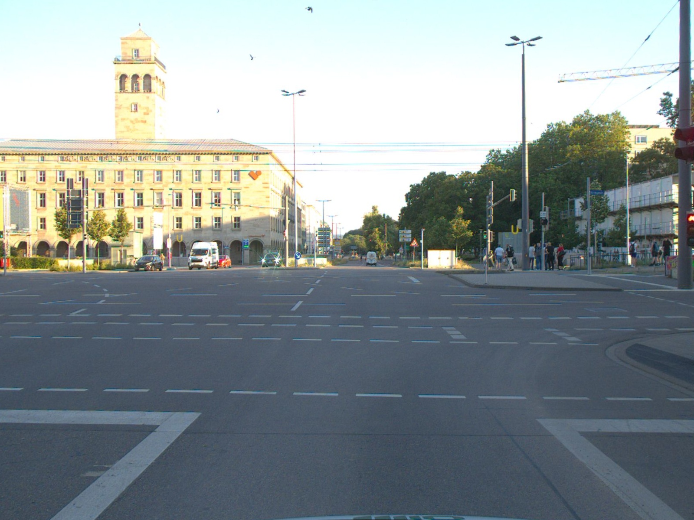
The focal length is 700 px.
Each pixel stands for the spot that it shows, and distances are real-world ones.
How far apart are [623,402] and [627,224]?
221 feet

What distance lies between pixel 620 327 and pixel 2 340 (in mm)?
11691

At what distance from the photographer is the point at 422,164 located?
119ft

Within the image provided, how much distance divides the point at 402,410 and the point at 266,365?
9.80 feet

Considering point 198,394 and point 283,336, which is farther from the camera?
point 283,336

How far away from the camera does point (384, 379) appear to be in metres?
8.64

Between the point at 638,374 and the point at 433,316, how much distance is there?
747cm

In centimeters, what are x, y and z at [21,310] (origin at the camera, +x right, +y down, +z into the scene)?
(-824, 122, 1805)

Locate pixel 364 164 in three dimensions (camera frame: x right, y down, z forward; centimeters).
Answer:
(92, -470, 3606)

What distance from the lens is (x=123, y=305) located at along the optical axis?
19240mm

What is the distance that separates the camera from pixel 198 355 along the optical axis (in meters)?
10.4

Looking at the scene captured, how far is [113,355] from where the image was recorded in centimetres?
1048

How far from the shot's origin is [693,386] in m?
8.27

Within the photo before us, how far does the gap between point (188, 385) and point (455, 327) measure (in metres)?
7.38

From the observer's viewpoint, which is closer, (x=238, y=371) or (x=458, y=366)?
(x=238, y=371)

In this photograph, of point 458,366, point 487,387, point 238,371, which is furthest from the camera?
point 458,366

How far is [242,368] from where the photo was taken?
9219 millimetres

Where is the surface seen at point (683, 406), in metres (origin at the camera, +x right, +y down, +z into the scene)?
(3.54, 1.47, 7.26)

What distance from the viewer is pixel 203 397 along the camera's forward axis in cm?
747

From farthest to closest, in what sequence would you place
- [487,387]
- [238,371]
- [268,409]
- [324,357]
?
1. [324,357]
2. [238,371]
3. [487,387]
4. [268,409]

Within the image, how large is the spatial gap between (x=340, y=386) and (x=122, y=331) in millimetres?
6512

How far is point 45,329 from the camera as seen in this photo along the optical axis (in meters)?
13.6

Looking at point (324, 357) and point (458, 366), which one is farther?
point (324, 357)
